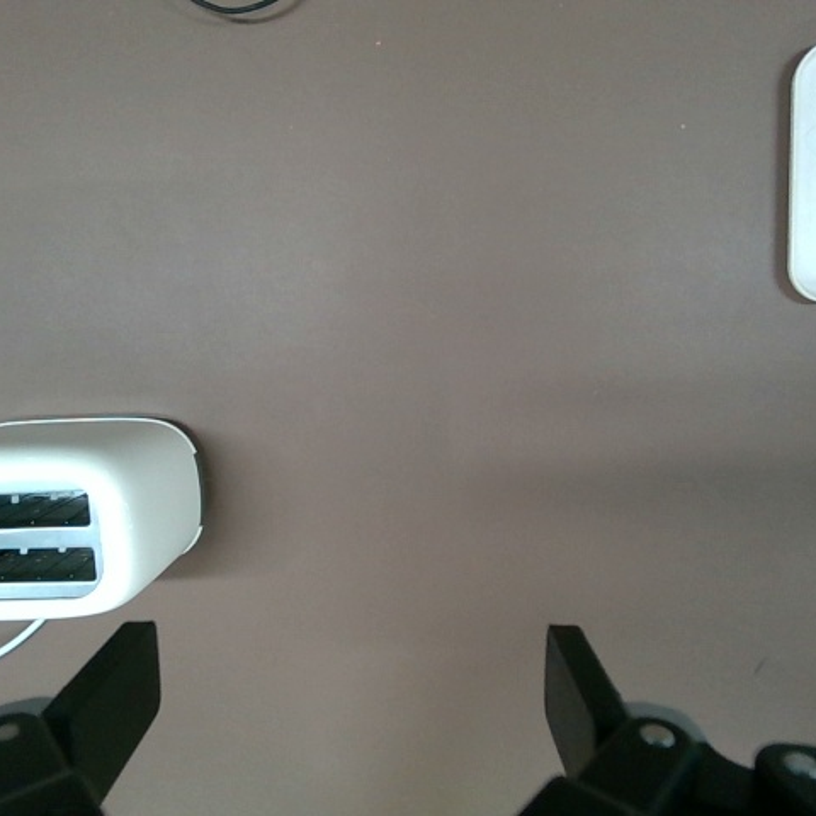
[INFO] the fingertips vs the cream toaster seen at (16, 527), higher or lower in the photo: Lower
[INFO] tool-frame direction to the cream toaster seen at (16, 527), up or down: Down
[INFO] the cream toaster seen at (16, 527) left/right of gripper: Left
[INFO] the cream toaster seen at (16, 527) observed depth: 49.3 cm
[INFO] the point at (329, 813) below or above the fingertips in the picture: Below
